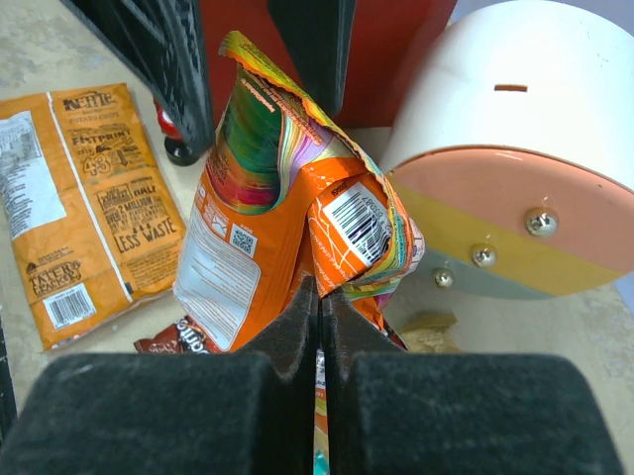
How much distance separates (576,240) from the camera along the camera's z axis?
0.299 meters

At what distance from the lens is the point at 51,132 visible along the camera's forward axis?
0.426m

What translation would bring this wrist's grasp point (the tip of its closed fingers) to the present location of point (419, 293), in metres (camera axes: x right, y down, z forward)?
(0.118, 0.046, 0.323)

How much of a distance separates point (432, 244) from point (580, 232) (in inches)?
4.92

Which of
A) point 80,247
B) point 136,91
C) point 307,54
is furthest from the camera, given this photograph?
point 136,91

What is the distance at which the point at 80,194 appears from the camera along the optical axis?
408mm

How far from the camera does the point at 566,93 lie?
0.903ft

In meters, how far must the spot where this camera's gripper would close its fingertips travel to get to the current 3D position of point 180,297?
0.093

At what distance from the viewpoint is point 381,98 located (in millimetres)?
472

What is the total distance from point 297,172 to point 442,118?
0.207m

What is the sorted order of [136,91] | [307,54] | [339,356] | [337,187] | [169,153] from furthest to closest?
[136,91] → [169,153] → [307,54] → [337,187] → [339,356]

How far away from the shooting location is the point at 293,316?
103mm

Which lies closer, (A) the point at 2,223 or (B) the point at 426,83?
(B) the point at 426,83

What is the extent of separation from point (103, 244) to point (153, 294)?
7.4 cm

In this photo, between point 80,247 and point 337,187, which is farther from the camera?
point 80,247

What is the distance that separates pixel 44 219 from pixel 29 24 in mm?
299

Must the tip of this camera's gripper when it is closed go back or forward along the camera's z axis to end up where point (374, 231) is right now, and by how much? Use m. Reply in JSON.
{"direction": "back", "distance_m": 0.027}

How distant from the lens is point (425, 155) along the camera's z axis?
283 millimetres

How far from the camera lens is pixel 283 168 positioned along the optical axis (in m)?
0.130

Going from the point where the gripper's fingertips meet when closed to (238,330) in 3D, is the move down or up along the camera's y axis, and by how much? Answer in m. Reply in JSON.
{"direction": "down", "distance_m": 0.025}

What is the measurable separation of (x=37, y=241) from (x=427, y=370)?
1.516 feet

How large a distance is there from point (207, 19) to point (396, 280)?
0.288 m

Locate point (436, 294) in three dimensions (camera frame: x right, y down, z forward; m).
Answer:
(0.138, 0.063, 0.476)

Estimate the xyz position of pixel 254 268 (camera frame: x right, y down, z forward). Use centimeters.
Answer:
(-2.9, 1.1, 16.2)

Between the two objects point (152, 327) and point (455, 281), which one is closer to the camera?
point (152, 327)

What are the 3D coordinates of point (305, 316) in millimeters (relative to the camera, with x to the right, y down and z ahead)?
(-5, 19, 102)

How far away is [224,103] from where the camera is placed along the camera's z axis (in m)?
0.427
